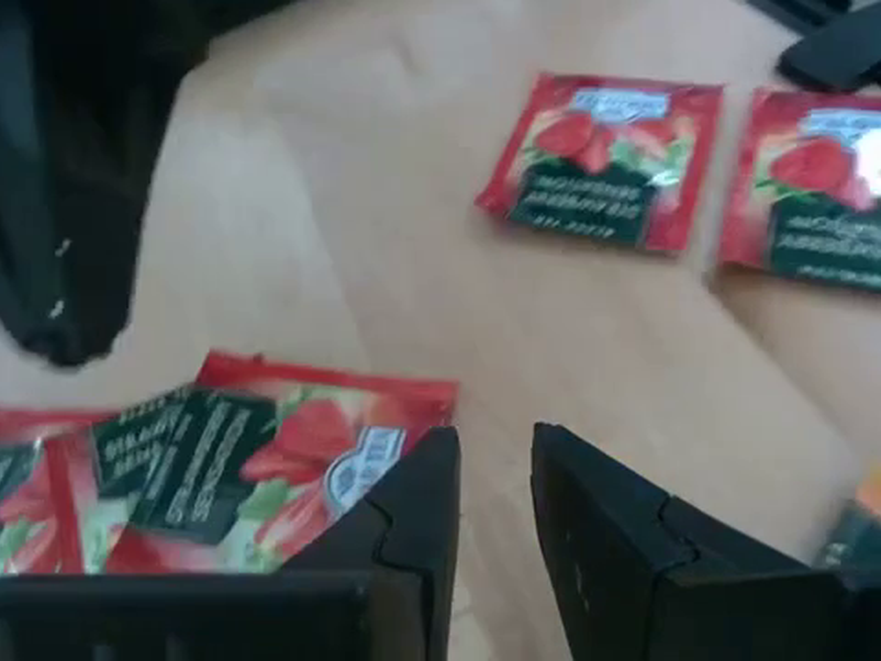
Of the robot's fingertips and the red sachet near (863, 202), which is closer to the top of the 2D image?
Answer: the red sachet near (863, 202)
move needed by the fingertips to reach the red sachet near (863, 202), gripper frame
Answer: right by 10.8 centimeters, then up by 3.5 centimeters, then forward by 7.0 centimeters
